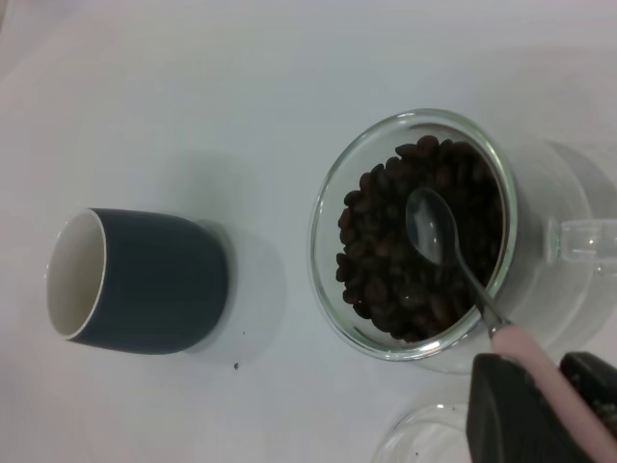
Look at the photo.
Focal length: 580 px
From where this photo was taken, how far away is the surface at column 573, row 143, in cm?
It's 24.7 cm away.

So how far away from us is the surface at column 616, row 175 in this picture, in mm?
233 mm.

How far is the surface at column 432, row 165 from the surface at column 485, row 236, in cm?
~3.4 cm

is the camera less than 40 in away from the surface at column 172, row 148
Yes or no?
Yes.

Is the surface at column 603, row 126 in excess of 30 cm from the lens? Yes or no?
No.

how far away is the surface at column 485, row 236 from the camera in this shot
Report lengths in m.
I'd say 0.206 m.

